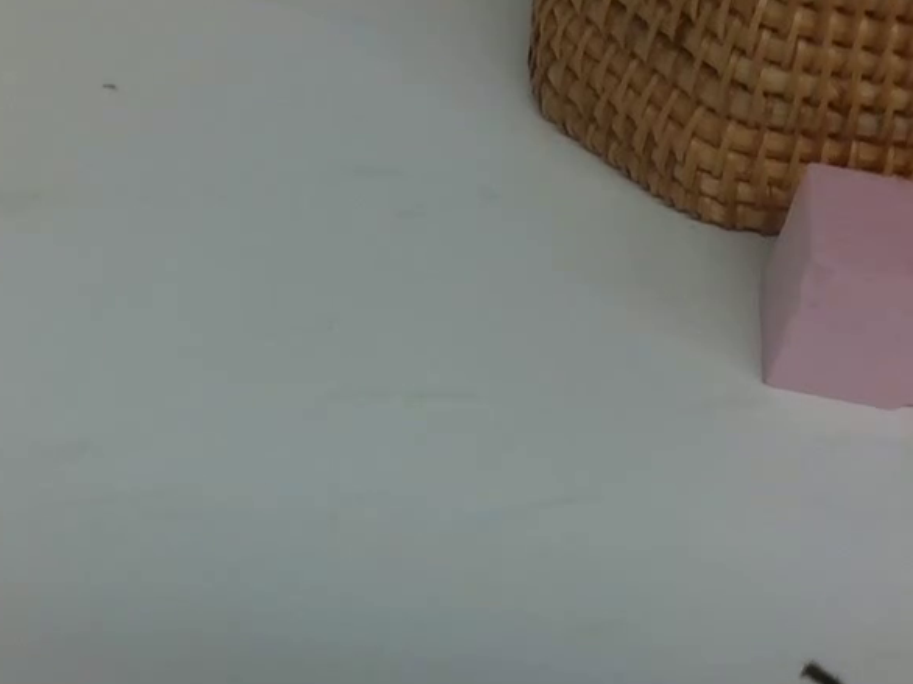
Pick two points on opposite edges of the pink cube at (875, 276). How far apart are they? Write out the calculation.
Physical span ≈ 4.8 cm
Opposite edges: (852, 400), (895, 178)
Apparent span = √((895 - 852)² + (400 - 178)²) = 226 px
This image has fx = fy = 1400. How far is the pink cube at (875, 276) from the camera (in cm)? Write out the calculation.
Distance = focal length · physical span / apparent span = 1400 · 4.8 / 226 = 29.7 cm
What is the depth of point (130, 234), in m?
0.319
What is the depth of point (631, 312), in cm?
32.3
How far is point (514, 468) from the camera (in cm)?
28.6
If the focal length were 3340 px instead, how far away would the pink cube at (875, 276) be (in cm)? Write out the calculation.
Distance = focal length · physical span / apparent span = 3340 · 4.8 / 226 = 70.9 cm
